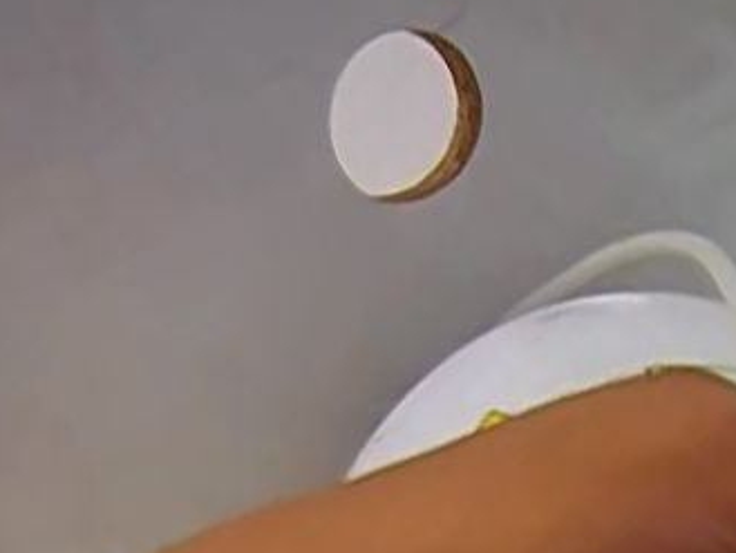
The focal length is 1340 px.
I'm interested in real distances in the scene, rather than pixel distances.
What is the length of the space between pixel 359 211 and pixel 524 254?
0.291 feet

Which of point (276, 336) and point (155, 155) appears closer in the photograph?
point (155, 155)

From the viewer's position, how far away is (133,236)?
0.389 m

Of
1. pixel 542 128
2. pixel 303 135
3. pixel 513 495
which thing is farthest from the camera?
pixel 542 128

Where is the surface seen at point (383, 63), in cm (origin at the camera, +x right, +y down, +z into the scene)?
(0.5, -7.4, 47.0)

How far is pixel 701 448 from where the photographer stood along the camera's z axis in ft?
0.615

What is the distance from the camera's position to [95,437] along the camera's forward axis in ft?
1.537

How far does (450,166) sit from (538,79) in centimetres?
4.5

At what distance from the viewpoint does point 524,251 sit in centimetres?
53.3

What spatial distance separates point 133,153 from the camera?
0.357 meters

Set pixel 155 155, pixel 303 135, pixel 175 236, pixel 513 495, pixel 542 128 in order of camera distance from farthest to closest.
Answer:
pixel 542 128
pixel 303 135
pixel 175 236
pixel 155 155
pixel 513 495

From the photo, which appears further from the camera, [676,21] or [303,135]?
[676,21]

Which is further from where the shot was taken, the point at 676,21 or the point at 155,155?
the point at 676,21

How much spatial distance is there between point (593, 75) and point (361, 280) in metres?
0.119

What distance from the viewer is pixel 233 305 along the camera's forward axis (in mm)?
450

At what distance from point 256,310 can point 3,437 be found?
95mm

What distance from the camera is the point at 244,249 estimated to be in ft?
1.413

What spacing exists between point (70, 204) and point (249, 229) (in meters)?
0.072

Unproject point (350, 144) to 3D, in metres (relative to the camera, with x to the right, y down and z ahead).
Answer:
(-0.006, -0.046, 0.466)

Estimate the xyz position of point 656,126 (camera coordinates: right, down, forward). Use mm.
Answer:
(115, -60, 540)

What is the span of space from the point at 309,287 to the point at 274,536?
0.863 ft

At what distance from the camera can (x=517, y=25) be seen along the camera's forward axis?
0.475m

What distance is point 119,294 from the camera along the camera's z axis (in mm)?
414
